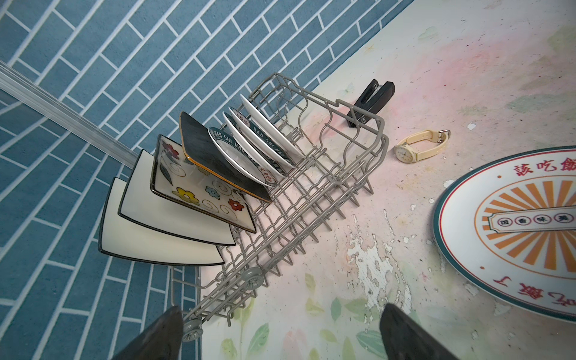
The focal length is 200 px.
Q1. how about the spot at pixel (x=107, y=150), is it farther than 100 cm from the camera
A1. No

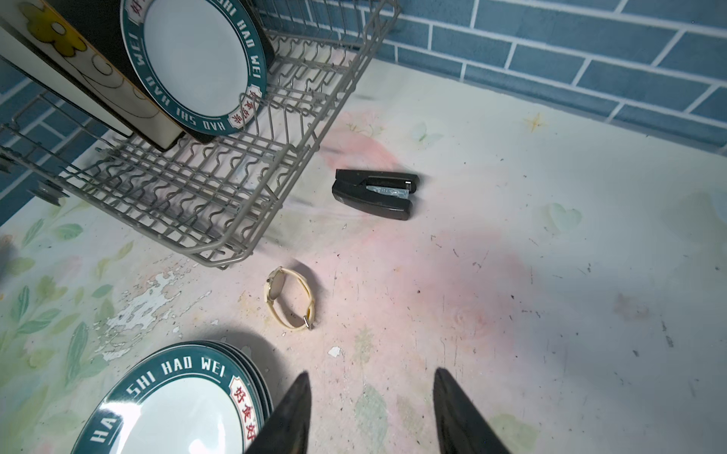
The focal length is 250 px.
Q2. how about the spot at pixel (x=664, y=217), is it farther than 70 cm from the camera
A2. No

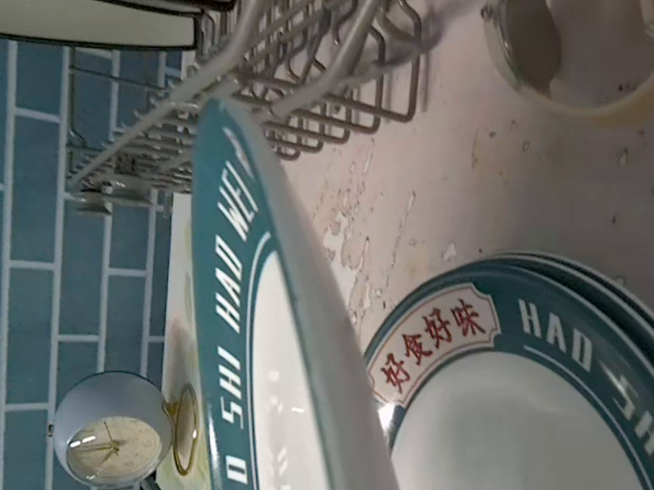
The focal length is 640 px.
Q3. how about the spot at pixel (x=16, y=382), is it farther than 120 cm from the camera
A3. No

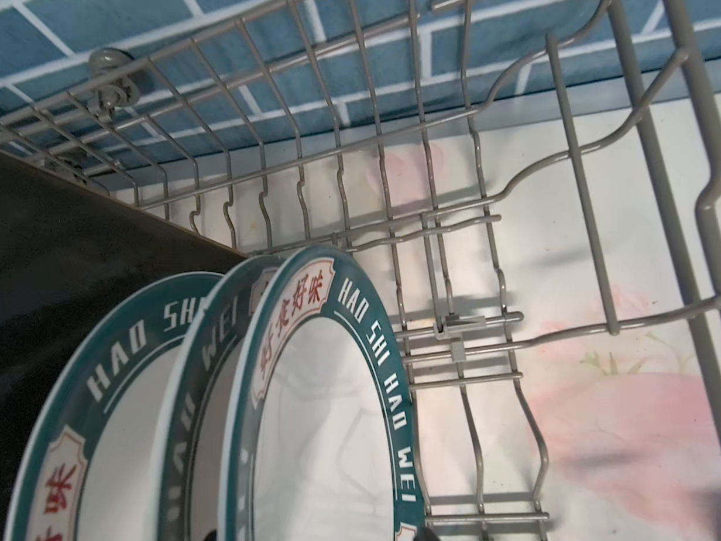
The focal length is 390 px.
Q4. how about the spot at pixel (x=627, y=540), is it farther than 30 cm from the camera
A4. No

